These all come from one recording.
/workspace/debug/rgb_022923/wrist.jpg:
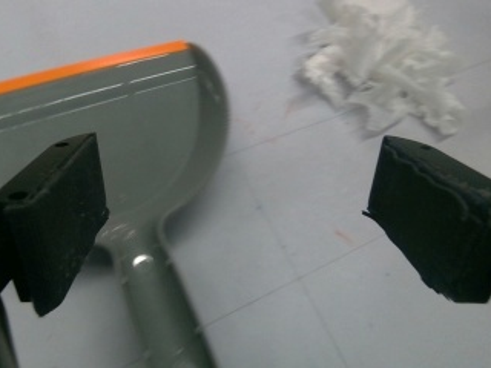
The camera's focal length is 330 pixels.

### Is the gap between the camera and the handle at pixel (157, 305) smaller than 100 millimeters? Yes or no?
No.

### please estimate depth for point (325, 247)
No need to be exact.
209 millimeters.

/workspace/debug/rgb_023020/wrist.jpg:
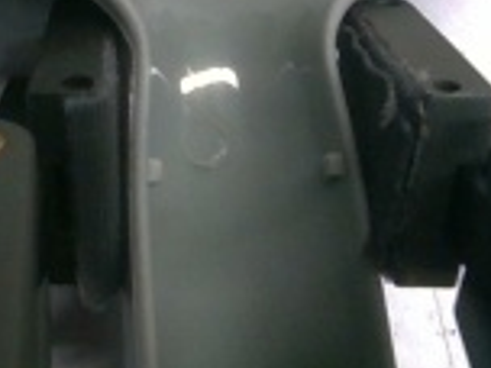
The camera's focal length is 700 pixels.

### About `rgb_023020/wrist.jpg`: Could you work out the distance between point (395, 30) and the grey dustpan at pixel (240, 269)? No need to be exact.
38 millimeters.

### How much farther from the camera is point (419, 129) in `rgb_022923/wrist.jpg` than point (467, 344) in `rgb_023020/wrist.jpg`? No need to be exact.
179 millimeters.

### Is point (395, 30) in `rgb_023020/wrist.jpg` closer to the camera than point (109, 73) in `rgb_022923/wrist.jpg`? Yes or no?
Yes.

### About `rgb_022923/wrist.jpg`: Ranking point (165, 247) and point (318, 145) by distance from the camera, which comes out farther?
Point (318, 145).

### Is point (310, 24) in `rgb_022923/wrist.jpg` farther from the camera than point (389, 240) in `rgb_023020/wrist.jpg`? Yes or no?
Yes.

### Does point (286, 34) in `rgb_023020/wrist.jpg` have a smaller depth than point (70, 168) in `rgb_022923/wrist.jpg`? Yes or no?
No.

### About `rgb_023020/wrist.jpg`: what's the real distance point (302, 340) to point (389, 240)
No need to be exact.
16 millimeters.

